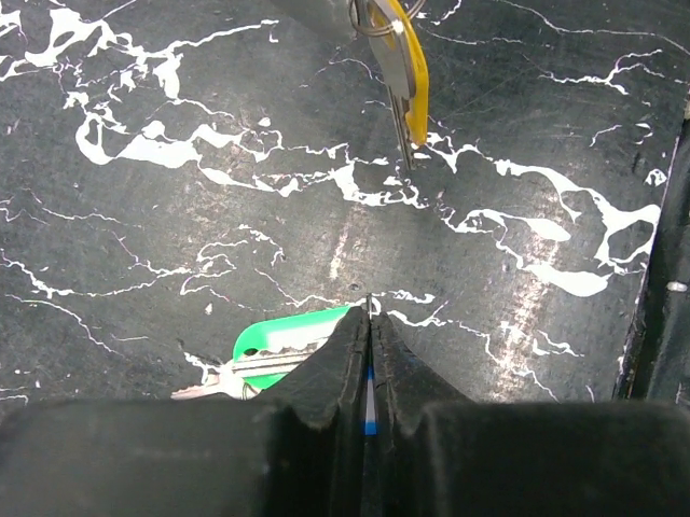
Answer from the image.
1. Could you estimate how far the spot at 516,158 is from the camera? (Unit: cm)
16.3 centimetres
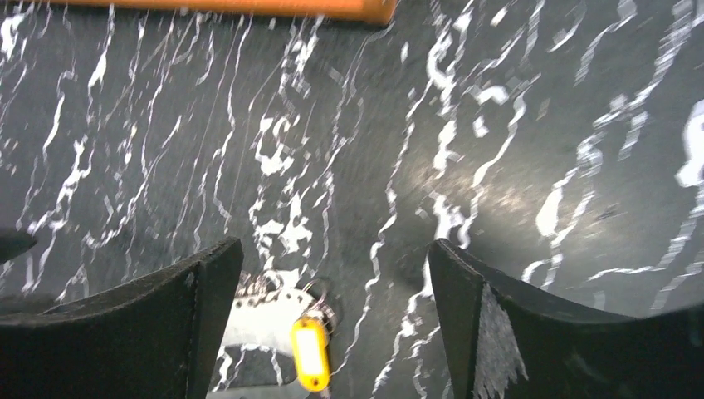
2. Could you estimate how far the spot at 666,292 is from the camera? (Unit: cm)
18.9 centimetres
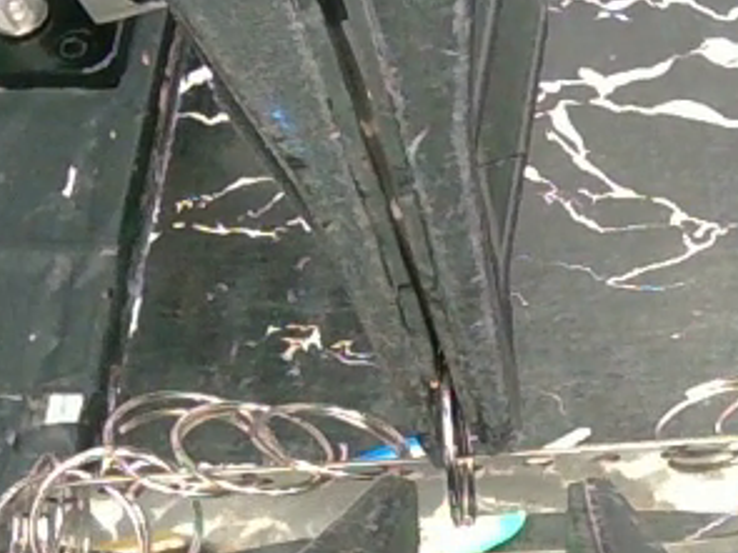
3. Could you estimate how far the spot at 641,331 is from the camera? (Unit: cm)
31.7 centimetres
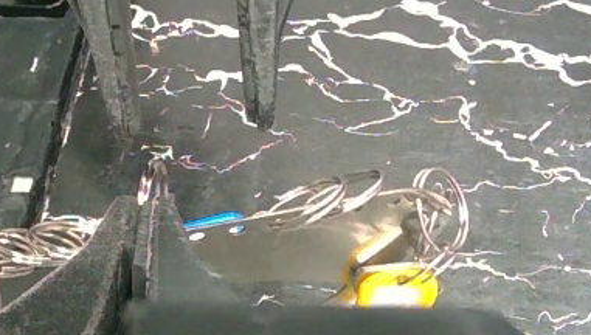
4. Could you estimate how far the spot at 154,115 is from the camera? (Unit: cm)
34.6 centimetres
